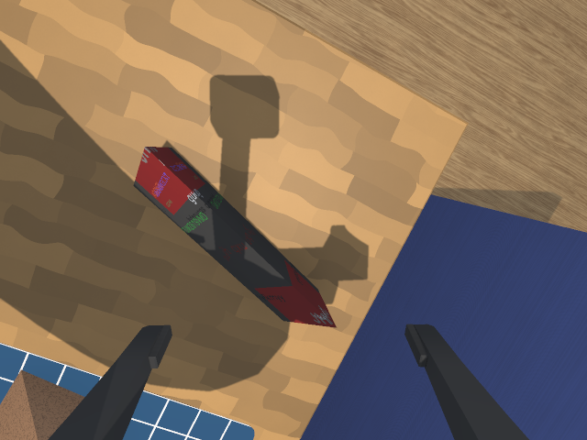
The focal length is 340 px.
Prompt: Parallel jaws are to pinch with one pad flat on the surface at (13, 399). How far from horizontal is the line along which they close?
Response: 42°.

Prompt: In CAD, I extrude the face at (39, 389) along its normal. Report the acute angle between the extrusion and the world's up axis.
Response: 90°.

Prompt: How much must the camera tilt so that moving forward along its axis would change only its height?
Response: 14°.

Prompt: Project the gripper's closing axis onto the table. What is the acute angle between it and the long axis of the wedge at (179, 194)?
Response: 46°.

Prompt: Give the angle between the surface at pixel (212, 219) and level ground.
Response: 58°.

